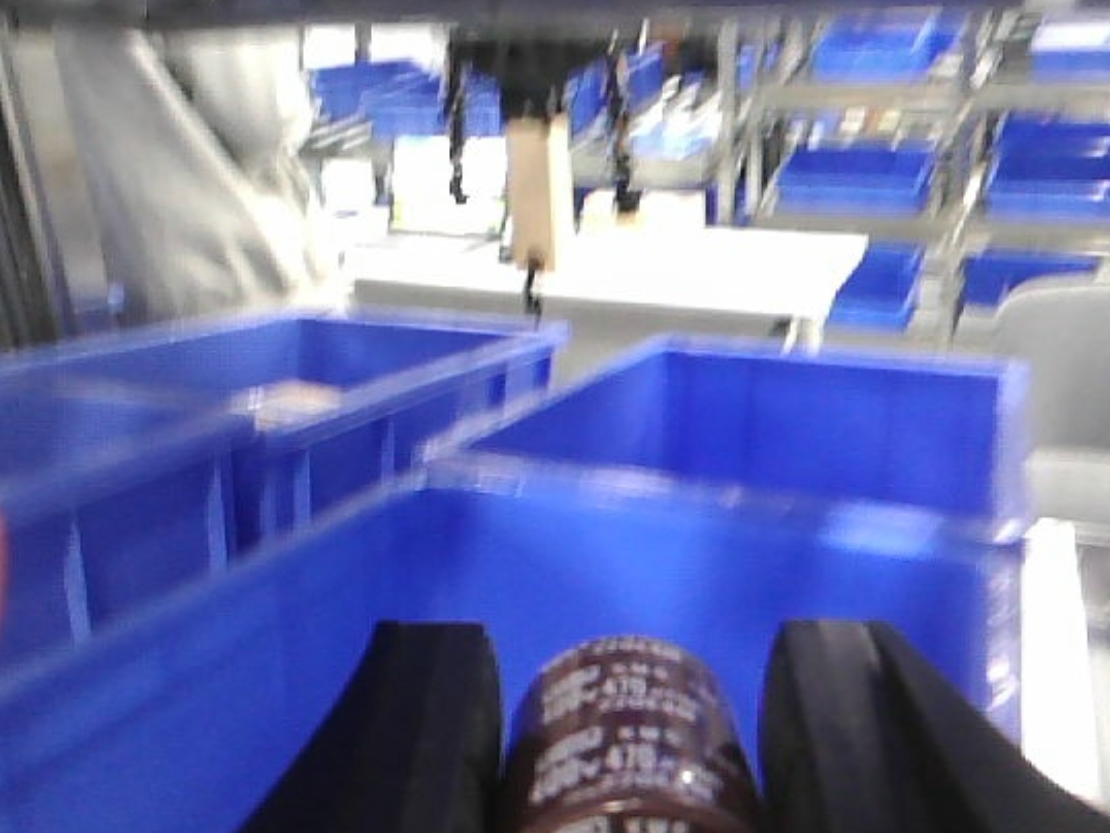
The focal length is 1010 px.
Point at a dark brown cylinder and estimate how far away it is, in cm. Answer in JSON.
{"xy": [632, 813], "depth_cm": 10.2}
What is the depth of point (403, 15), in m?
0.902
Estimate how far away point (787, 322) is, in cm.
166.9
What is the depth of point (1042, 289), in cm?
130.0
